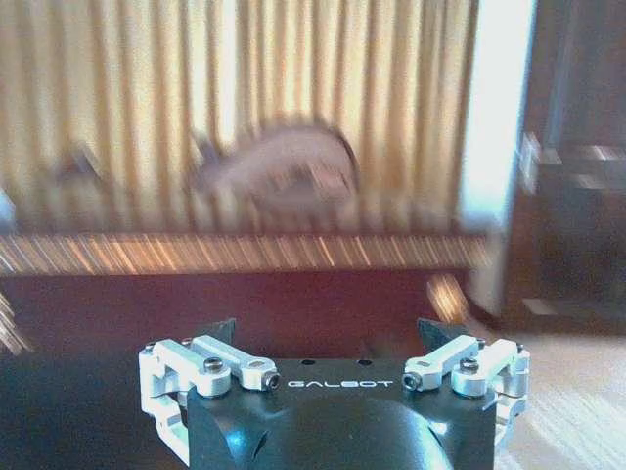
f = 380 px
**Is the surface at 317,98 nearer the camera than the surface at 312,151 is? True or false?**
False

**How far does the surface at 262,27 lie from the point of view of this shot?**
Roughly 2.08 meters.

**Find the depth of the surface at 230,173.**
1.78 meters, roughly.

